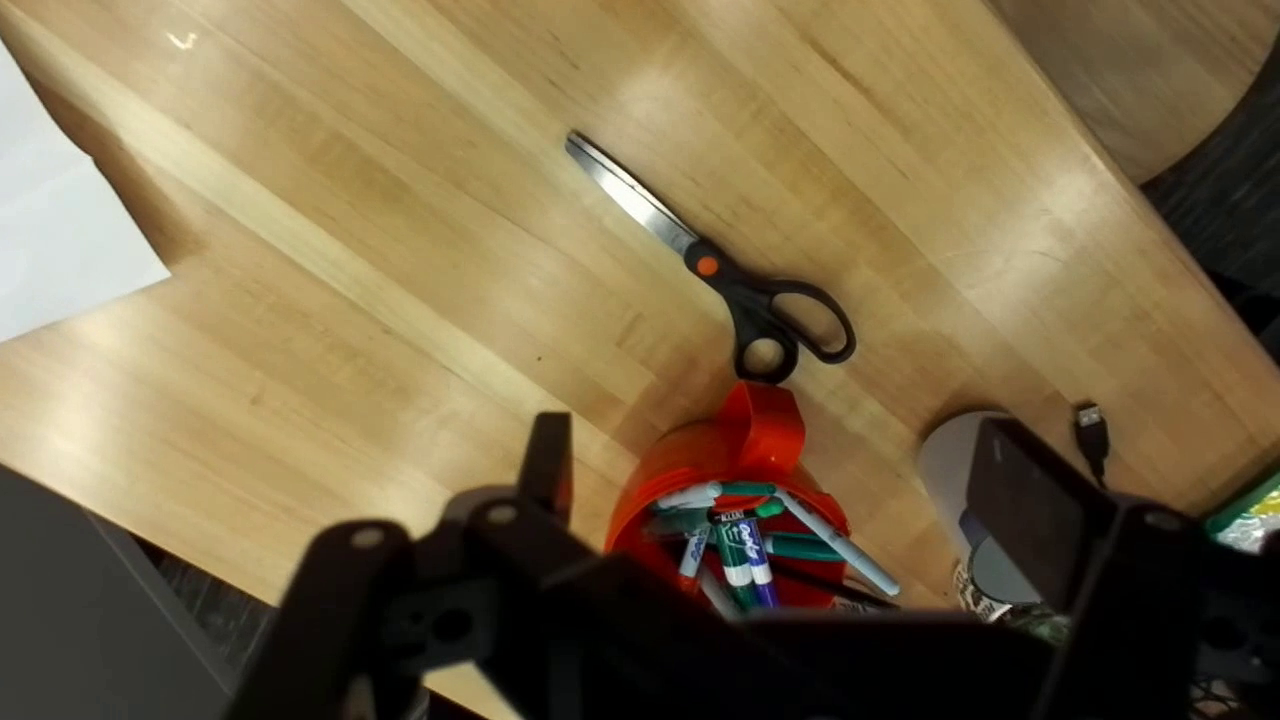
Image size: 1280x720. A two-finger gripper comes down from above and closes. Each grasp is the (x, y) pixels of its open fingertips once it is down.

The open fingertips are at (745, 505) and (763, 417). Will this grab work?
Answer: Yes

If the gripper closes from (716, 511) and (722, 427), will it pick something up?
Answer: Yes

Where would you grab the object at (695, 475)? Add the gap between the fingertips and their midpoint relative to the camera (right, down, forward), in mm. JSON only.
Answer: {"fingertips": [[613, 467], [713, 488]], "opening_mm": 57, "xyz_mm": [12, 65, 403]}

